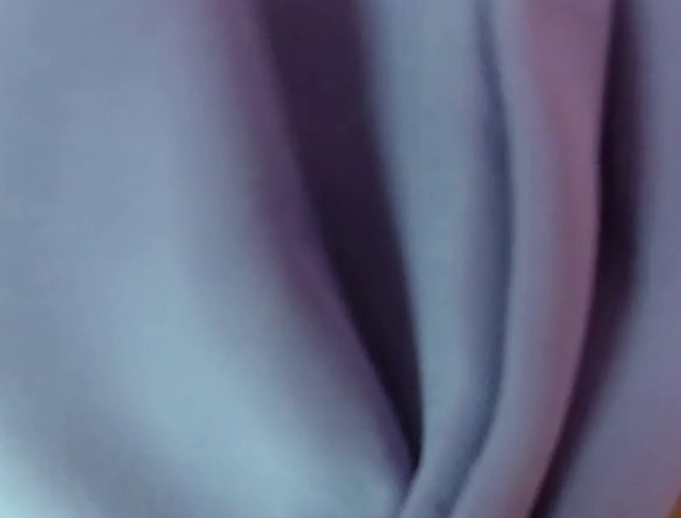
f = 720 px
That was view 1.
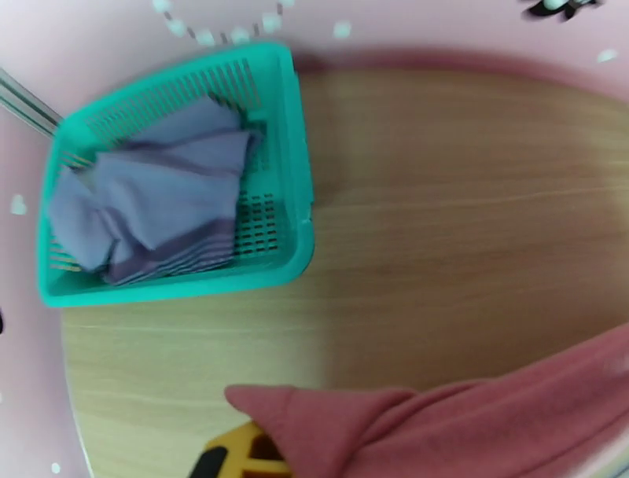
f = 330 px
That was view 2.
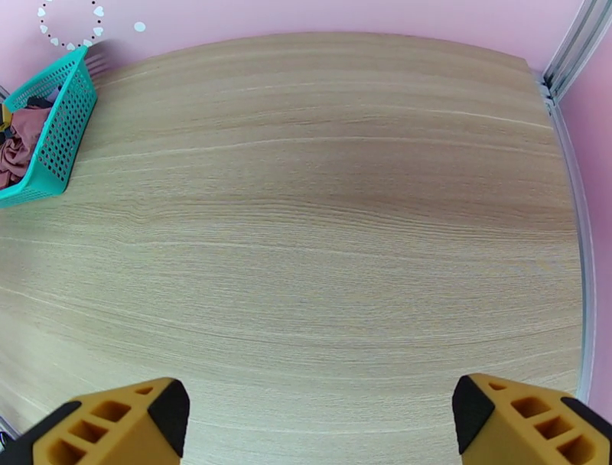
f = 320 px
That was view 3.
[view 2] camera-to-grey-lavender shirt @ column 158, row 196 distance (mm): 341
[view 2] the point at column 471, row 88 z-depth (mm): 395
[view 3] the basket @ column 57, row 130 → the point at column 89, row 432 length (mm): 457
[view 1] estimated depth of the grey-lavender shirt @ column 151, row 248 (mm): 75
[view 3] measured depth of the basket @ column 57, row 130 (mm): 318
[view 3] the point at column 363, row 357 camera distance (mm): 282
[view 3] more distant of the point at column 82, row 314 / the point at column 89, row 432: point at column 82, row 314
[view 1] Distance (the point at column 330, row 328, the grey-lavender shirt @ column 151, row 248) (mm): 21
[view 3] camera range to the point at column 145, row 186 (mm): 352
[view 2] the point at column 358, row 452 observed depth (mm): 69
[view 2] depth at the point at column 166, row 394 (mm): 352
